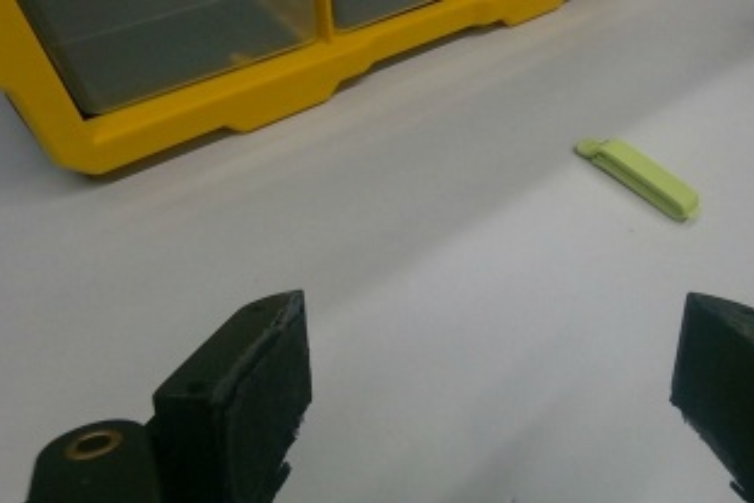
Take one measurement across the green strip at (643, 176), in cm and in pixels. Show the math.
Actual size ≈ 6.3 cm
Edges: (591, 140), (696, 213)
Apparent size = √((696 - 591)² + (213 - 140)²) = 128 px
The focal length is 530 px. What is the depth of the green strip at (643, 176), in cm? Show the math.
Distance from the camera = focal length · actual size / apparent size = 530 · 6.3 / 128 = 26.1 cm
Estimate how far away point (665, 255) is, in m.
0.235
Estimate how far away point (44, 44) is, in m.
0.196
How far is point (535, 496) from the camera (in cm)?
16.8
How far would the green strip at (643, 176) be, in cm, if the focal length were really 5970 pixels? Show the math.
Distance from the camera = focal length · actual size / apparent size = 5970 · 6.3 / 128 = 293.8 cm
